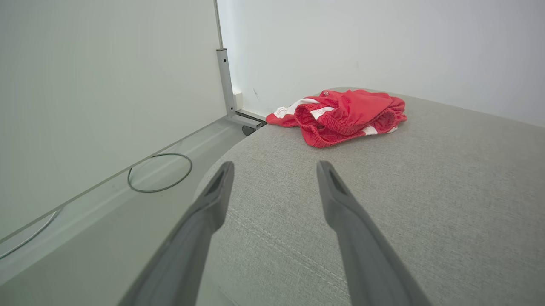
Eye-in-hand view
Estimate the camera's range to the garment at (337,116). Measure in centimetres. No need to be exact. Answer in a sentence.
The z-distance from the camera to the garment at (337,116) is 28 cm.

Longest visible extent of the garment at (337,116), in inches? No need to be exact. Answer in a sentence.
In real life, the garment at (337,116) is about 8 in long.

